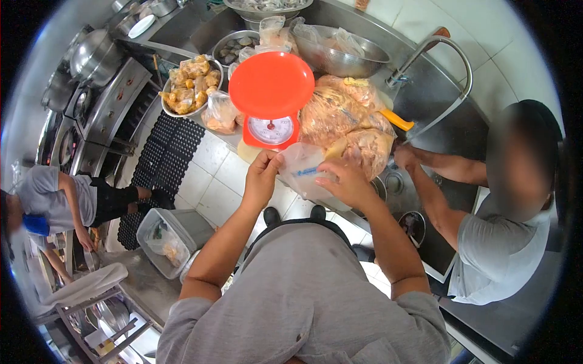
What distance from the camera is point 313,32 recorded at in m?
0.391

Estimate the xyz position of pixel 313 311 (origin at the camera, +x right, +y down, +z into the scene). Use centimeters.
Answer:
(3.3, 15.0, 18.2)

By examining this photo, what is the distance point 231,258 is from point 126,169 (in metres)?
1.788

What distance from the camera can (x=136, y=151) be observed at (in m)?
1.341

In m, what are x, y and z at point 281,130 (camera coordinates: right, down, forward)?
(-0.010, -0.129, 0.431)

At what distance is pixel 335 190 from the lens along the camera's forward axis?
1.144 ft

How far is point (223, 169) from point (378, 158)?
3.829 feet

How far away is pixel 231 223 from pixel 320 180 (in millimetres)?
191

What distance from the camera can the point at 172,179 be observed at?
1.352 metres

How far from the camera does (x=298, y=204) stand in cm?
135.7

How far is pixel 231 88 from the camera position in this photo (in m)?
0.323

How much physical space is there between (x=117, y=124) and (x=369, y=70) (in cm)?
163.7

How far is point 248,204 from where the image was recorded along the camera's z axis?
1.121ft

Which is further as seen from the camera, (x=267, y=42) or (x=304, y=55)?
(x=304, y=55)

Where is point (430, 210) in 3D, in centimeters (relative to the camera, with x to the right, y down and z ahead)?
(44.0, 8.0, 43.6)

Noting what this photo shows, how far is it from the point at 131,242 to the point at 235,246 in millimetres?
1850

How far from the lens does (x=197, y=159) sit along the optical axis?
1.372 meters

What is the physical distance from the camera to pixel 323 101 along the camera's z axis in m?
0.391

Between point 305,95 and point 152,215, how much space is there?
107.8 cm
